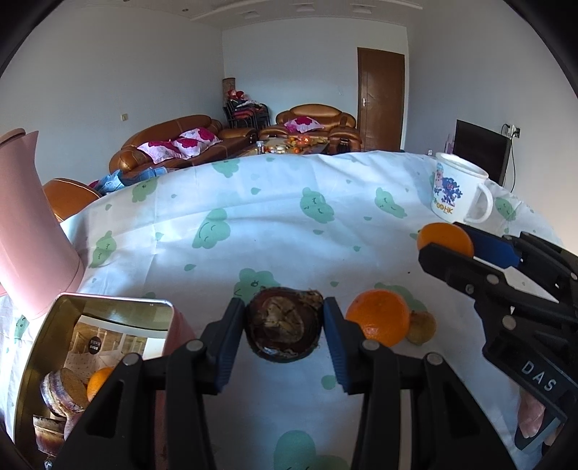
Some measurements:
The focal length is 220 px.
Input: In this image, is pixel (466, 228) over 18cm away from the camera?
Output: No
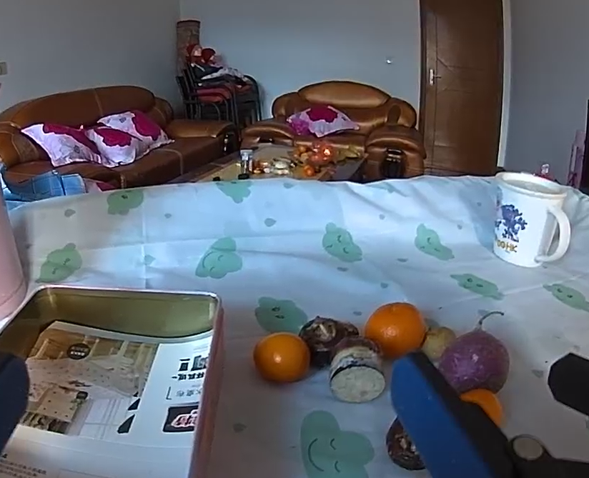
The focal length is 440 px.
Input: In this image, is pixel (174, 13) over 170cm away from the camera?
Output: Yes
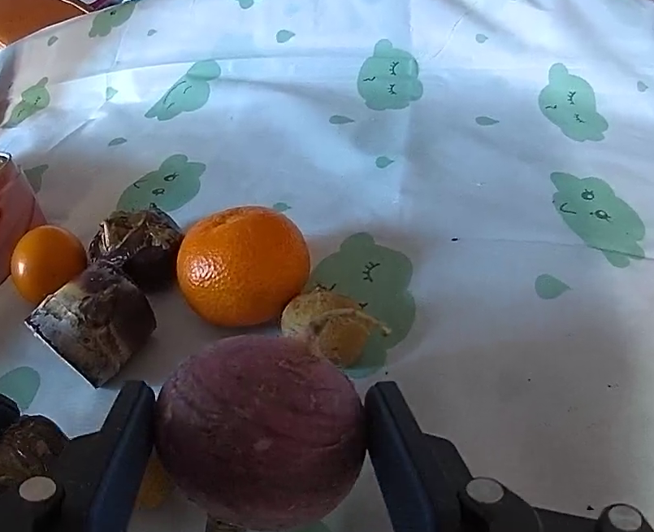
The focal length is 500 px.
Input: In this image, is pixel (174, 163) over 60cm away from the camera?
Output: No
